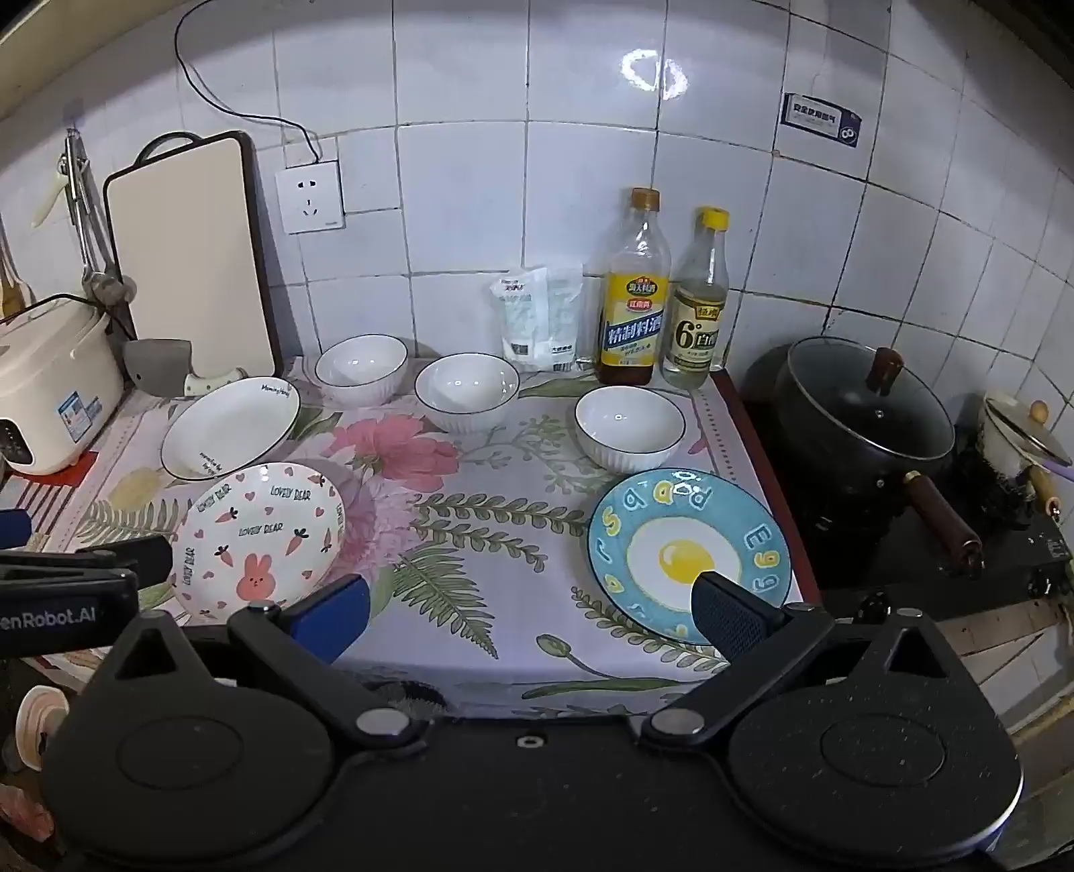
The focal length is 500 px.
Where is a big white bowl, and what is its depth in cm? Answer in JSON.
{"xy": [464, 392], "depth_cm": 60.2}
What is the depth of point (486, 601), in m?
0.429
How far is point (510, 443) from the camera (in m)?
0.578
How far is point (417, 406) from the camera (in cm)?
62.1
